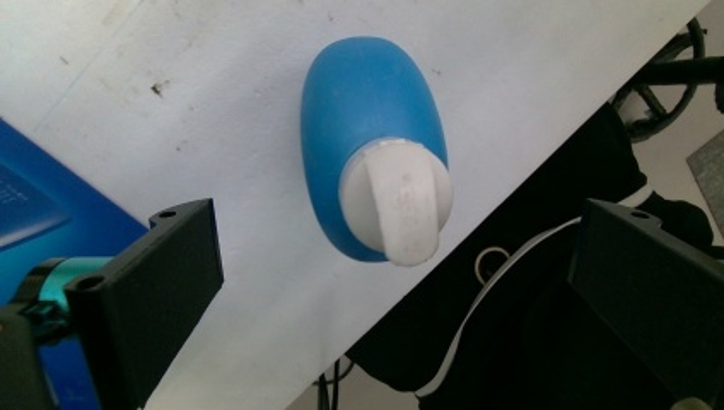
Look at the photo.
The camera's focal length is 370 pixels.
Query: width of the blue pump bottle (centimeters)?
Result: ~4.9 centimeters
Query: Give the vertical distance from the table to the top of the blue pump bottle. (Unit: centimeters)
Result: ~20.0 centimeters
